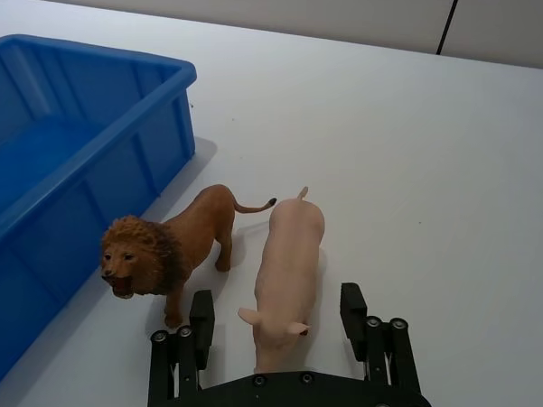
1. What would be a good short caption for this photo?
Gripper reaching for a toy pig beside a lion
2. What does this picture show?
It shows a black gripper around a pink toy pig, with a toy lion and a blue plastic bin nearby on a white surface.
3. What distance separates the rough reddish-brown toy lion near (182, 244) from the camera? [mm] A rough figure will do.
around 160 millimetres
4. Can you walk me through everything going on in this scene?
A toy lion and a pink toy pig stand side by side on a white surface, next to a blue plastic bin on the left. A black gripper reaches in from the bottom, with its two fingers on either side of the pig. The rest of the surface is mostly bare, with a pale wall or panel behind it.
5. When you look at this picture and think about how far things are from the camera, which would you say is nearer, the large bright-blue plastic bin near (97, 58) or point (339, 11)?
the large bright-blue plastic bin near (97, 58)
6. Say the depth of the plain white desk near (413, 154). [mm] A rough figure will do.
around 296 millimetres
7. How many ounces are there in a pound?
16 ounces
